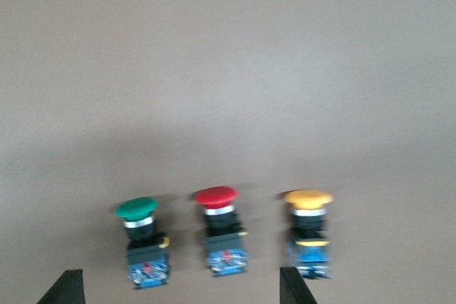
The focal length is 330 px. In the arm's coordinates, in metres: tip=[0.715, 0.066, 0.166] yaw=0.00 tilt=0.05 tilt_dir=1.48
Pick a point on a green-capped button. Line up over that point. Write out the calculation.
Green-capped button: at (135, 209)
Going straight down, the gripper lands at: (190, 203)
Gap right in the picture ≈ -0.049 m
Gap up in the picture ≈ 0.000 m
Picture right, in the arm's axes = (cos(yaw), sin(yaw)) = (cos(0.00), sin(0.00)) = (1.000, 0.000)
Picture up, in the arm's axes = (-sin(yaw), cos(yaw)) = (0.000, 1.000)
Move = gap right × picture right + gap up × picture up = -0.049 × (1.000, 0.000) + 0.000 × (0.000, 1.000) = (-0.049, 0.000) m
Goal = tip + move = (0.715, 0.066) + (-0.049, 0.000) = (0.666, 0.066) m
Length of the move = √((-0.049)² + 0.000²) = 0.049 m
Already lined up (within 0.02 m)? 0.049 ≥ 0.02, so no
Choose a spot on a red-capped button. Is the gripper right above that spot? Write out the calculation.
Red-capped button: at (214, 198)
Going straight down, the gripper lands at: (190, 203)
Gap right in the picture ≈ 0.022 m
Gap up in the picture ≈ 0.009 m
Picture right, in the arm's axes = (cos(yaw), sin(yaw)) = (cos(0.00), sin(0.00)) = (1.000, 0.000)
Picture up, in the arm's axes = (-sin(yaw), cos(yaw)) = (0.000, 1.000)
Move = gap right × picture right + gap up × picture up = 0.022 × (1.000, 0.000) + 0.009 × (0.000, 1.000) = (0.022, 0.009) m
Goal = tip + move = (0.715, 0.066) + (0.022, 0.009) = (0.737, 0.075) m
Length of the move = √(0.022² + 0.009²) = 0.024 m
Lined up (within 0.02 m)? 0.024 ≥ 0.02, so no
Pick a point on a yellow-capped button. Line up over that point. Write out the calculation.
Yellow-capped button: at (302, 199)
Going straight down, the gripper lands at: (190, 203)
Gap right in the picture ≈ 0.103 m
Gap up in the picture ≈ 0.006 m
Picture right, in the arm's axes = (cos(yaw), sin(yaw)) = (cos(0.00), sin(0.00)) = (1.000, 0.000)
Picture up, in the arm's axes = (-sin(yaw), cos(yaw)) = (0.000, 1.000)
Move = gap right × picture right + gap up × picture up = 0.103 × (1.000, 0.000) + 0.006 × (0.000, 1.000) = (0.103, 0.006) m
Goal = tip + move = (0.715, 0.066) + (0.103, 0.006) = (0.818, 0.072) m
Length of the move = √(0.103² + 0.006²) = 0.103 m
Already lined up (within 0.02 m)? 0.103 ≥ 0.02, so no
